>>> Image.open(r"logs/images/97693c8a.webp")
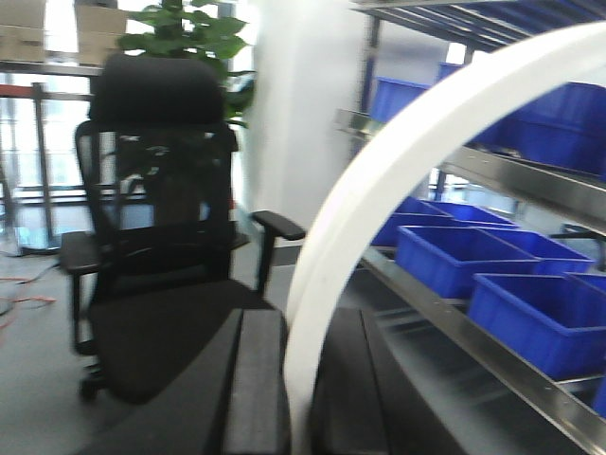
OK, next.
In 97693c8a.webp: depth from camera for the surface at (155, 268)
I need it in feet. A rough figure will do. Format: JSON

{"value_ft": 5}

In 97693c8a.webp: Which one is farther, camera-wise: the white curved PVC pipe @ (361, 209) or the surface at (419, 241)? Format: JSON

{"value": "surface at (419, 241)"}

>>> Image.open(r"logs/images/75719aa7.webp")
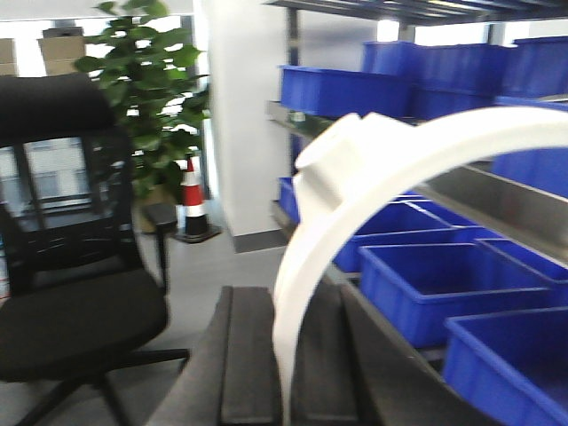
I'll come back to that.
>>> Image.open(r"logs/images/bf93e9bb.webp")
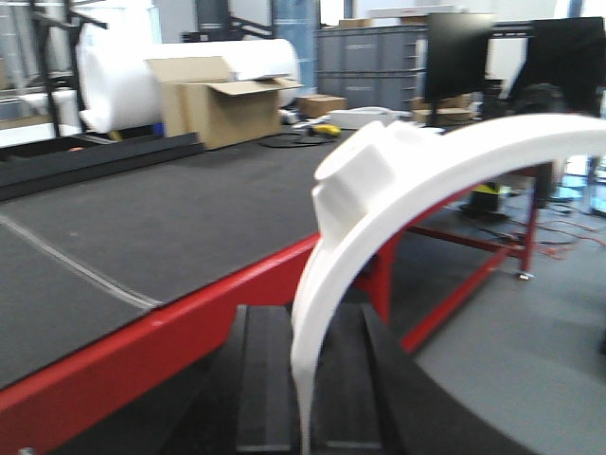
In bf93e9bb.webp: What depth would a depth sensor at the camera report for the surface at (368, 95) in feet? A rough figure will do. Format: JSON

{"value_ft": 8}

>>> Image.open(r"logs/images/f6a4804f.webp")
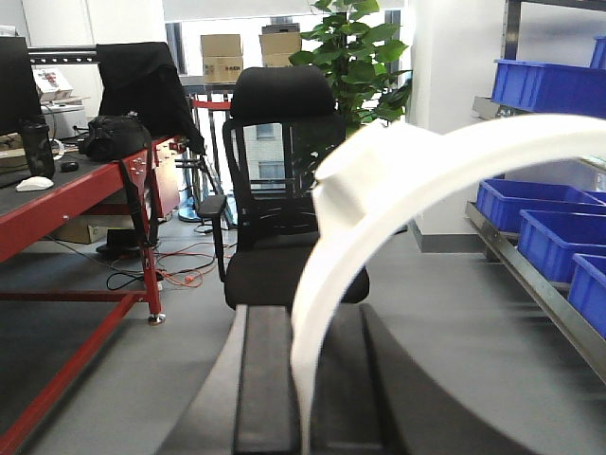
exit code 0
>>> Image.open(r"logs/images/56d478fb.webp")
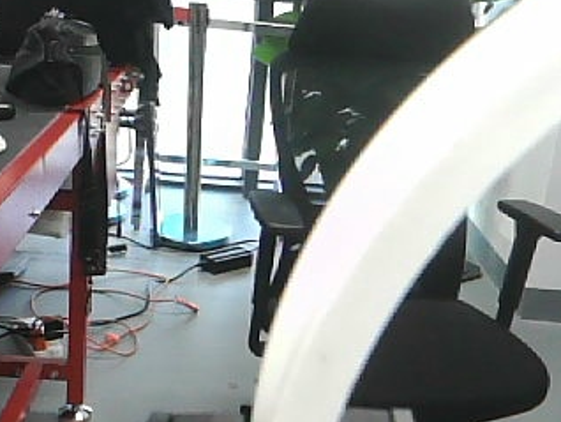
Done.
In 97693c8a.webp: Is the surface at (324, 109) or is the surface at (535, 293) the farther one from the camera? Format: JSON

{"value": "surface at (324, 109)"}

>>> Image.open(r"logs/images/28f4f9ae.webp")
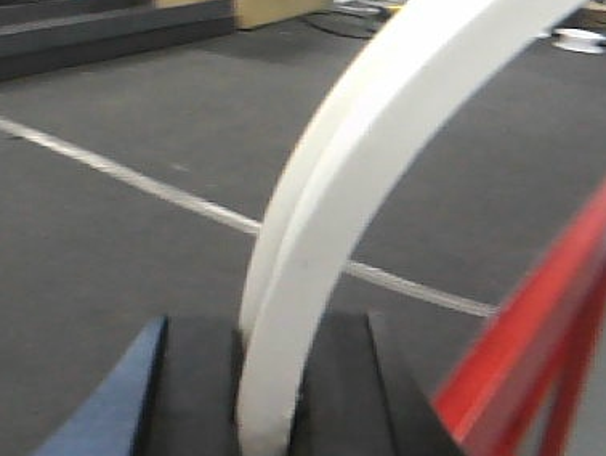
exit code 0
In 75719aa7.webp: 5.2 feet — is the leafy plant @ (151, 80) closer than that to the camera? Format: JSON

{"value": false}

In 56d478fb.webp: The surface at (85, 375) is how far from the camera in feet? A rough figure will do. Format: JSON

{"value_ft": 7}

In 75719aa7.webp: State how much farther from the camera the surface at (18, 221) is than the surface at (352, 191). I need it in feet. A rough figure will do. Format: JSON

{"value_ft": 5}

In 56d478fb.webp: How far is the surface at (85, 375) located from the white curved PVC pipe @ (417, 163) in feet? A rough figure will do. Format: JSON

{"value_ft": 7}

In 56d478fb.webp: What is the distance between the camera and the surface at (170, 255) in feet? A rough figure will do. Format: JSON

{"value_ft": 10}

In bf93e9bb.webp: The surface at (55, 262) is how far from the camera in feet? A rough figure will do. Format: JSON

{"value_ft": 3}

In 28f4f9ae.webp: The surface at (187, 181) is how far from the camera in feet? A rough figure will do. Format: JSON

{"value_ft": 3}

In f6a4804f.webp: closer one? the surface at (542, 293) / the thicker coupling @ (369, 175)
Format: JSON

{"value": "thicker coupling @ (369, 175)"}

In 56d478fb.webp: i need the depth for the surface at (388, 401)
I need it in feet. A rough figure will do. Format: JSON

{"value_ft": 5}

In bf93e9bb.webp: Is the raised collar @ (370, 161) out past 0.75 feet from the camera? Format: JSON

{"value": false}

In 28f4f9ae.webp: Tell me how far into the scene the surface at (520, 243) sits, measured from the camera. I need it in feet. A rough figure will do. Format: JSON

{"value_ft": 3}

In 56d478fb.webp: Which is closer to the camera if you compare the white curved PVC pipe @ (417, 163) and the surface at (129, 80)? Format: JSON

{"value": "white curved PVC pipe @ (417, 163)"}

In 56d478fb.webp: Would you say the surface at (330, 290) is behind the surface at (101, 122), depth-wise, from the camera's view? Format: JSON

{"value": false}

